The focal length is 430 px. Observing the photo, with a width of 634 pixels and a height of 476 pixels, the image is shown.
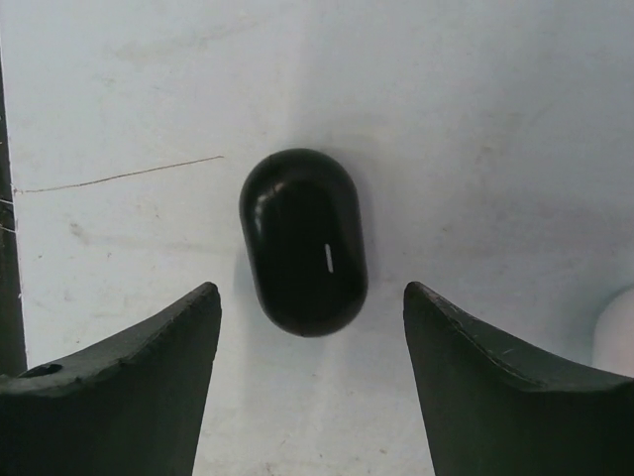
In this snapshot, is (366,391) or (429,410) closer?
(429,410)

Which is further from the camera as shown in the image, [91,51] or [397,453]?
[397,453]

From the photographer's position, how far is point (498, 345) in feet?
0.287

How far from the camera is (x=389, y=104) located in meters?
0.144

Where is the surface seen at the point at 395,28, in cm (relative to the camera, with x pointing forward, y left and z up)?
(13.5, -2.5, 6.7)

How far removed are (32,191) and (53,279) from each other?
34 millimetres

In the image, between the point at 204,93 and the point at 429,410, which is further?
the point at 204,93

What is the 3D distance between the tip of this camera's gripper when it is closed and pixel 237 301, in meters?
0.035

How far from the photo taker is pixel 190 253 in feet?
0.525

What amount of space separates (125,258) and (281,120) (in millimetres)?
78

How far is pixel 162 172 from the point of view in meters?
0.149

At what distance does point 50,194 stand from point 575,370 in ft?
0.539

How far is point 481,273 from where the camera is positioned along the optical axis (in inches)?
6.57

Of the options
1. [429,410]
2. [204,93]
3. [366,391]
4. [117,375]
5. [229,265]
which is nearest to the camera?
[117,375]

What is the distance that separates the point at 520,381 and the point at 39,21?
162 millimetres

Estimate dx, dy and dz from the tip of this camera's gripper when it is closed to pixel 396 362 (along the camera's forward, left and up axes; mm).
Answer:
(31, -36, -34)

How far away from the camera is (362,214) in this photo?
157 mm

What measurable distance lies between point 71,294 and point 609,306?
0.213 meters

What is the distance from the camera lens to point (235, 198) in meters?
0.153

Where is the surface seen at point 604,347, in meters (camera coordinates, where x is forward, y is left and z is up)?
(0.167, -0.113, -0.043)

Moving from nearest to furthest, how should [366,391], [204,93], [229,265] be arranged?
[204,93]
[229,265]
[366,391]

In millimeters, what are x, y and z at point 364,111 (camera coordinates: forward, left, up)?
(144, -16, 43)

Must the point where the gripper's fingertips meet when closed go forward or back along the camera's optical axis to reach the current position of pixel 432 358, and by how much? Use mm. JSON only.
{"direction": "back", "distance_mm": 38}

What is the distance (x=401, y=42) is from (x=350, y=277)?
0.078m

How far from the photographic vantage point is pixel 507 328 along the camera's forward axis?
0.176m

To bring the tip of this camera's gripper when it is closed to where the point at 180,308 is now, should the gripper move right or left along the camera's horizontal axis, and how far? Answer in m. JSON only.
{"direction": "left", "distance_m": 0.034}

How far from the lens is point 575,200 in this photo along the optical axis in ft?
0.518
